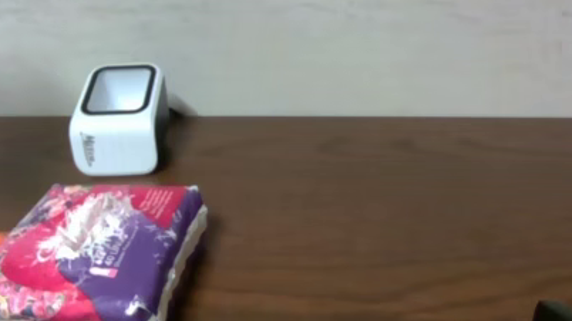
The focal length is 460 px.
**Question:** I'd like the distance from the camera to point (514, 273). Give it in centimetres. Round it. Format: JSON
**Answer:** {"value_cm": 35}

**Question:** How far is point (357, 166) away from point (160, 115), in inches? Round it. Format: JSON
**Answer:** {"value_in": 9}

